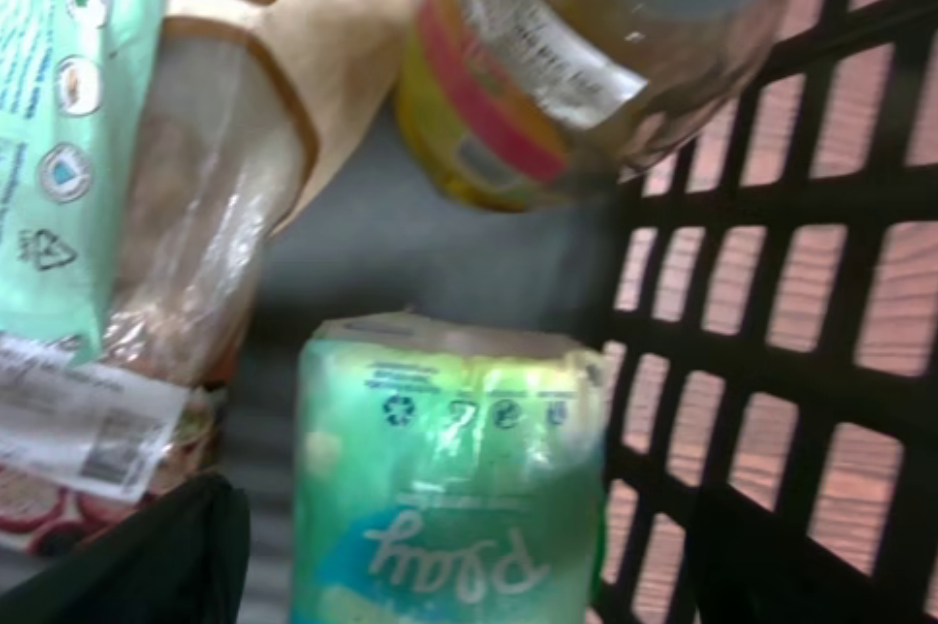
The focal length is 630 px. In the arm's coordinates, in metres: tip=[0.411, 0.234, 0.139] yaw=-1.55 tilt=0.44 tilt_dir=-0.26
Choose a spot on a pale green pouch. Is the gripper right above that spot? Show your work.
Pale green pouch: pixel (2, 24)
Going straight down, the gripper lands at: (456, 509)
Offset right in the image ≈ -0.091 m
Offset up in the image ≈ 0.088 m
Image right, in the arm's axes = (cos(yaw), sin(yaw)) = (cos(-1.55), sin(-1.55)) = (0.021, -1.000)
Image up, in the arm's axes = (-sin(yaw), cos(yaw)) = (1.000, 0.021)
Move = offset right × image right + offset up × image up = -0.091 × (0.021, -1.000) + 0.088 × (1.000, 0.021) = (0.086, 0.093) m
Target = tip + move = (0.411, 0.234) + (0.086, 0.093) = (0.497, 0.327) m
Length of the move = √(0.086² + 0.093²) = 0.127 m
Lined up (within 0.02 m)? 0.127 ≥ 0.02, so no
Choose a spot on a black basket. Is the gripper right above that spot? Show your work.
Black basket: pixel (855, 266)
Going straight down, the gripper lands at: (456, 509)
Offset right in the image ≈ 0.075 m
Offset up in the image ≈ 0.037 m
Image right, in the arm's axes = (cos(yaw), sin(yaw)) = (cos(-1.55), sin(-1.55)) = (0.021, -1.000)
Image up, in the arm's axes = (-sin(yaw), cos(yaw)) = (1.000, 0.021)
Move = offset right × image right + offset up × image up = 0.075 × (0.021, -1.000) + 0.037 × (1.000, 0.021) = (0.039, -0.074) m
Target = tip + move = (0.411, 0.234) + (0.039, -0.074) = (0.450, 0.160) m
Length of the move = √(0.039² + (-0.074)²) = 0.084 m
Lined up (within 0.02 m)? 0.084 ≥ 0.02, so no
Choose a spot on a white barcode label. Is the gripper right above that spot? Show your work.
White barcode label: pixel (62, 421)
Going straight down, the gripper lands at: (456, 509)
Offset right in the image ≈ -0.091 m
Offset up in the image ≈ -0.003 m
Image right, in the arm's axes = (cos(yaw), sin(yaw)) = (cos(-1.55), sin(-1.55)) = (0.021, -1.000)
Image up, in the arm's axes = (-sin(yaw), cos(yaw)) = (1.000, 0.021)
Move = offset right × image right + offset up × image up = -0.091 × (0.021, -1.000) + (-0.003) × (1.000, 0.021) = (-0.005, 0.091) m
Target = tip + move = (0.411, 0.234) + (-0.005, 0.091) = (0.406, 0.325) m
Length of the move = √((-0.005)² + 0.091²) = 0.091 m
Lined up (within 0.02 m)? 0.091 ≥ 0.02, so no
